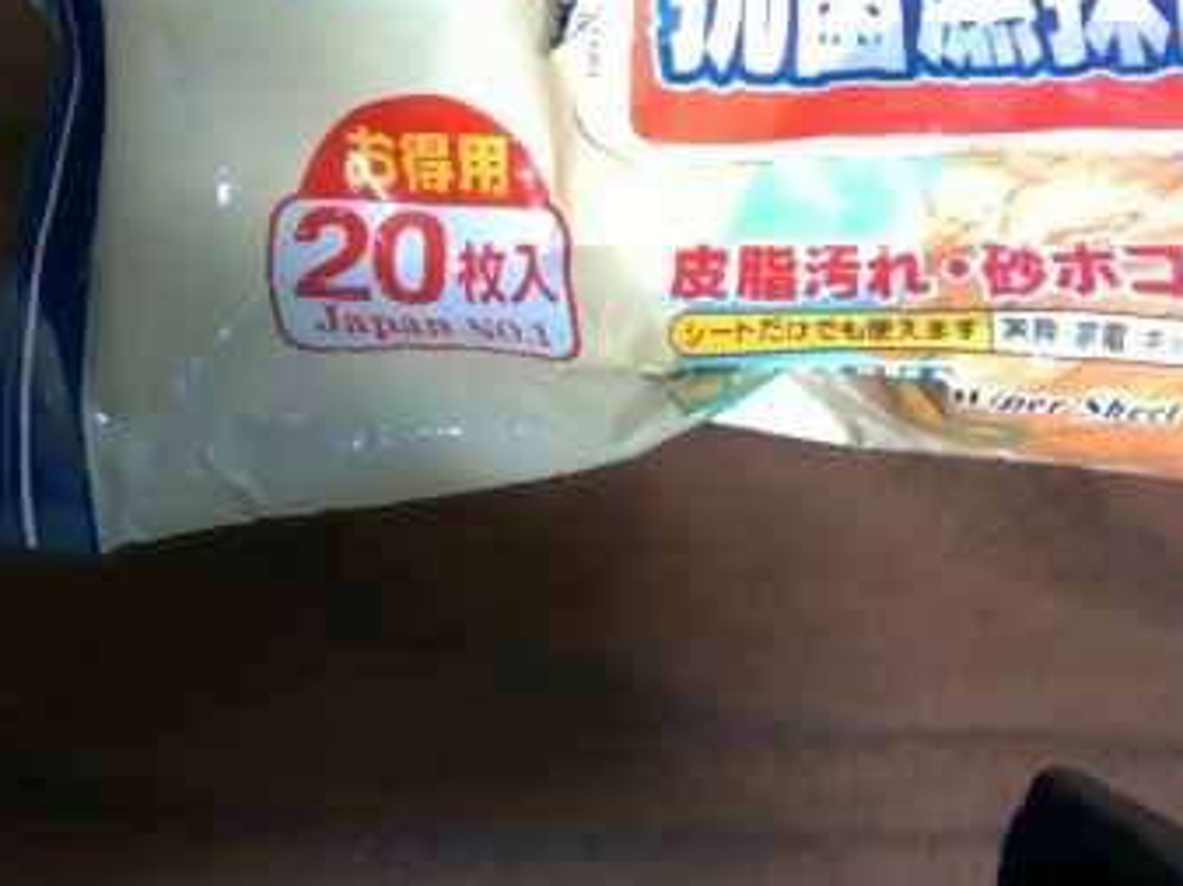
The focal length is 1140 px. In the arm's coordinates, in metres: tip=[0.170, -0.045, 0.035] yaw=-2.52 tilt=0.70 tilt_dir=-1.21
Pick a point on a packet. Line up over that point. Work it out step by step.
Packet: pixel (901, 124)
Going straight down, the gripper lands at: (352, 781)
Error right in the image: about 0.056 m
Error up in the image: about 0.077 m
Image right, in the arm's axes = (cos(yaw), sin(yaw)) = (cos(-2.52), sin(-2.52)) = (-0.813, -0.582)
Image up, in the arm's axes = (-sin(yaw), cos(yaw)) = (0.582, -0.813)
Move = error right * image right + error up * image up = 0.056 * (-0.813, -0.582) + 0.077 * (0.582, -0.813) = (-0.001, -0.095) m
New position = tip + move = (0.170, -0.045) + (-0.001, -0.095) = (0.169, -0.140) m
Length of the move = sqrt((-0.001)^2 + (-0.095)^2) = 0.095 m
Lined up to begin with (within 0.02 m)? 0.095 >= 0.02, so no
